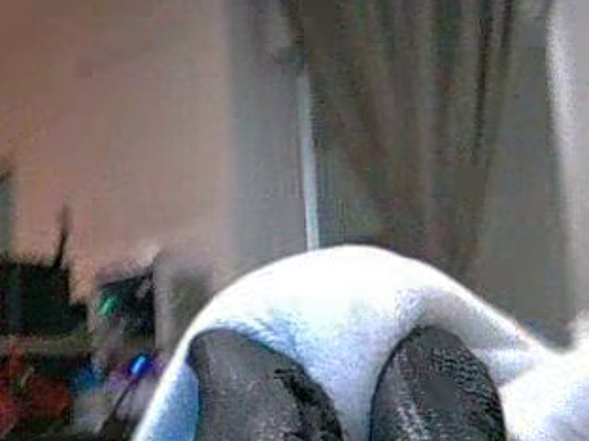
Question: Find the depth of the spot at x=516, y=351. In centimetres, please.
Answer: Approx. 9.2 centimetres

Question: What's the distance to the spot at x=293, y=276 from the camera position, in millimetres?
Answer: Approx. 103 millimetres

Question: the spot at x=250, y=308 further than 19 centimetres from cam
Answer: No

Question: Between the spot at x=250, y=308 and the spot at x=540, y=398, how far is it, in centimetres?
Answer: Approx. 3.7 centimetres

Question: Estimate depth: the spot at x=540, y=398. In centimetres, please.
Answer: Approx. 8.5 centimetres

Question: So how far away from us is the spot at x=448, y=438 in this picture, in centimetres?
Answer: Approx. 6.9 centimetres

